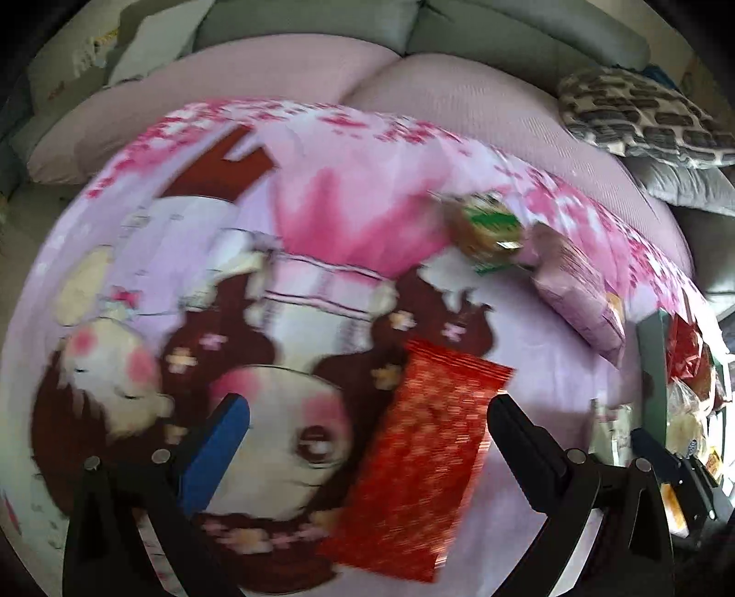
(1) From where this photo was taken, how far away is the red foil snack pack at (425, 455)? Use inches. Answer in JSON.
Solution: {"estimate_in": 4.6}
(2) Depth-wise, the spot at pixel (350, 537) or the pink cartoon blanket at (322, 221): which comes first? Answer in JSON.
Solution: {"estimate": "spot at pixel (350, 537)"}
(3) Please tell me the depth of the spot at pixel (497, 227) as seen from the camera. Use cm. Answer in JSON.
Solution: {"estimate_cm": 16.7}
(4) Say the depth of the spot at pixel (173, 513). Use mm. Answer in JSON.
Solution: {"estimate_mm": 42}
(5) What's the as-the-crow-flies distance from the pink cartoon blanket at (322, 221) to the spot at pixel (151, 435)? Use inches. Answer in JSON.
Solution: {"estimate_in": 6.4}
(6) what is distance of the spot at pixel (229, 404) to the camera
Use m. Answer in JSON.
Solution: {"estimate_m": 0.094}
